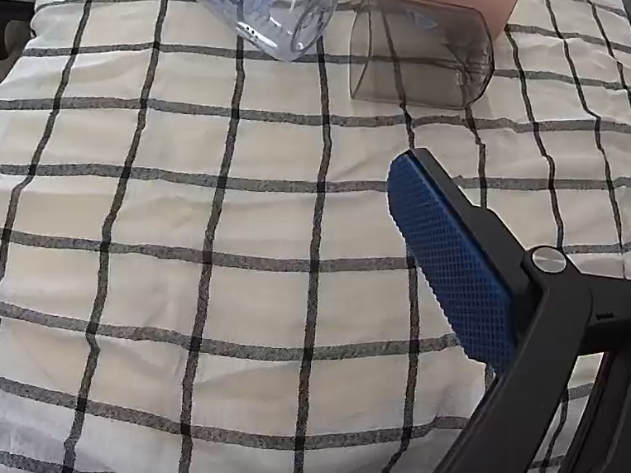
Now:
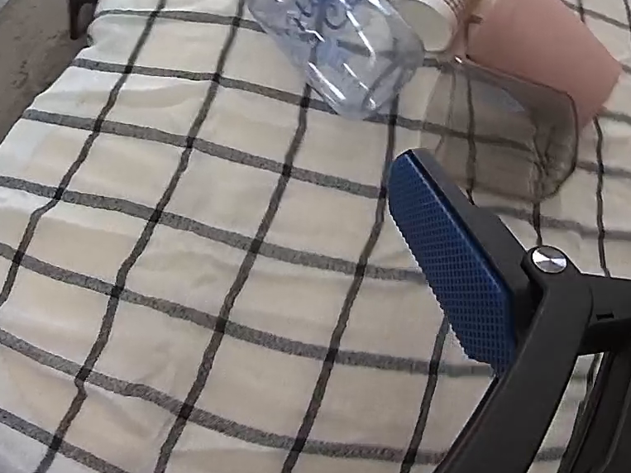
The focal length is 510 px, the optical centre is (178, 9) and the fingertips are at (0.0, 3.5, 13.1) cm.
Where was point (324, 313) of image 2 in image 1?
[298, 230]
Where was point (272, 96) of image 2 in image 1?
[209, 53]
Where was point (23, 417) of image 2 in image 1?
[44, 386]
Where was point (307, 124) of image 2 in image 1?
[245, 72]
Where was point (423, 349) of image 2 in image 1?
[395, 248]
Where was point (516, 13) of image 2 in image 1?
out of view
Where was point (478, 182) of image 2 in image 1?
[409, 97]
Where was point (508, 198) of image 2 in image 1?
[441, 108]
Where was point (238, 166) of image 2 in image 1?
[192, 117]
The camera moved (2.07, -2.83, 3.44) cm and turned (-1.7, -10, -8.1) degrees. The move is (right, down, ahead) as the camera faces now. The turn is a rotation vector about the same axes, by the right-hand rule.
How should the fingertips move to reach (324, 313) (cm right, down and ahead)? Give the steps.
Same point in image 1: (298, 230)
Lens distortion: too large to triangulate
Depth by eye ≈ 22.8 cm
Right of the camera ≈ 7.8 cm
Down from the camera ≈ 16.1 cm
From the fingertips = (right, down, depth) − fingertips = (7.8, 16.1, 22.8) − (0.0, 3.5, 13.1) = (7.8, 12.6, 9.7) cm
If I closed now, would that point be between the fingertips? no
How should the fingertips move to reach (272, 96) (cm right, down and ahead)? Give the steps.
Same point in image 1: (209, 53)
Lens distortion: small
Without the rotation = (209, 53) rotated by (1.7, 10, 8.1) degrees = (294, 49)
Shift in y = 49 − 96 = -47 px
Pixels from centre = 49 − 9 = 40 px
Depth = (focal length × move down − pixels from centre × move ahead) / shift = (510 × (-2.83) − 40 × 3.44) / (-47) = (-1443.3 − 137.6) / (-47) = -1580.9 / (-47) = 33.6 cm
Right of the camera ≈ 6.4 cm
Down from the camera ≈ 5.8 cm
From the fingertips = (right, down, depth) − fingertips = (6.4, 5.8, 33.6) − (0.0, 3.5, 13.1) = (6.4, 2.3, 20.5) cm
If I closed now, would that point be between the fingertips? no
